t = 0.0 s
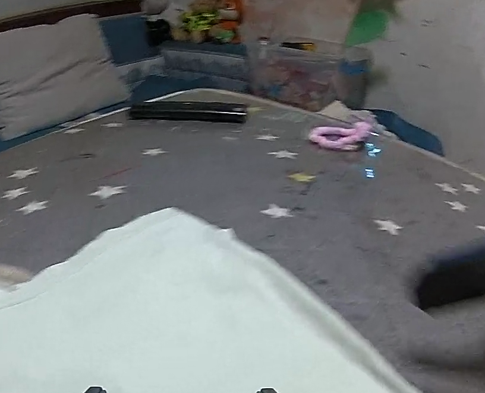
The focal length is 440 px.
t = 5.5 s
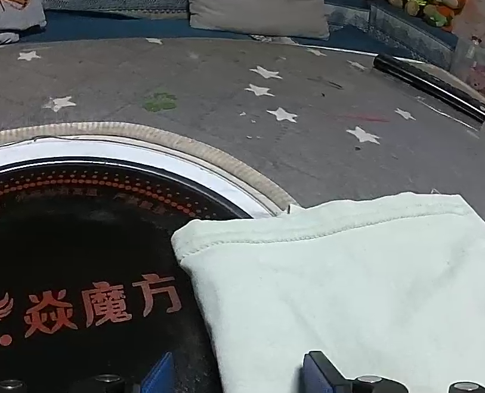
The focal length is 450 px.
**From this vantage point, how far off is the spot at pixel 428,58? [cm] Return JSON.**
{"estimate_cm": 168.5}

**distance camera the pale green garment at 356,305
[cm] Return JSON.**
{"estimate_cm": 18.5}

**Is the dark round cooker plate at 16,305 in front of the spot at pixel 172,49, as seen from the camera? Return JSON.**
{"estimate": true}

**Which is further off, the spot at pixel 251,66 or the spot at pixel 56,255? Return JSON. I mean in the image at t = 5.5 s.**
{"estimate": "spot at pixel 251,66"}

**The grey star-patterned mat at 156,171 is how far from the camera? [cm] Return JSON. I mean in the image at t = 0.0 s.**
{"estimate_cm": 44.6}

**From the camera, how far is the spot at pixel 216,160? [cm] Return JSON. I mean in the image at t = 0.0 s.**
{"estimate_cm": 47.0}

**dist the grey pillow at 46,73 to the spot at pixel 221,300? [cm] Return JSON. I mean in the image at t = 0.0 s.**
{"estimate_cm": 171.9}

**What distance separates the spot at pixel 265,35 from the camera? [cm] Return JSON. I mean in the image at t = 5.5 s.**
{"estimate_cm": 169.0}

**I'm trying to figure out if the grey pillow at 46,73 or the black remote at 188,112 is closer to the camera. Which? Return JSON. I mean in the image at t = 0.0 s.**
{"estimate": "black remote"}

